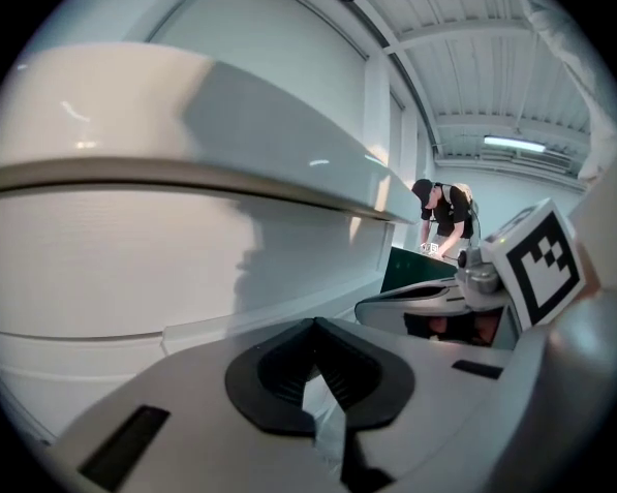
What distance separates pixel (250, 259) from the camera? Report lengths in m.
Pixel (250, 259) lies at roughly 0.116 meters from the camera.
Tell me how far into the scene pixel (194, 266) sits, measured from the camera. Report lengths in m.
From the lens, pixel (194, 266) is about 0.095 meters away.
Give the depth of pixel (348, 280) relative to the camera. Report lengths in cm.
In camera coordinates, pixel (348, 280) has a depth of 20.2 centimeters.
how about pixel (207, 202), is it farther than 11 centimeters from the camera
no
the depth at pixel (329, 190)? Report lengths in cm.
Relative to the camera, pixel (329, 190) sits at a depth of 9.0 centimeters.
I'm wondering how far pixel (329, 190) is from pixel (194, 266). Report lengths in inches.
Measured point to point, pixel (194, 266) and pixel (329, 190) are 4.1 inches apart.
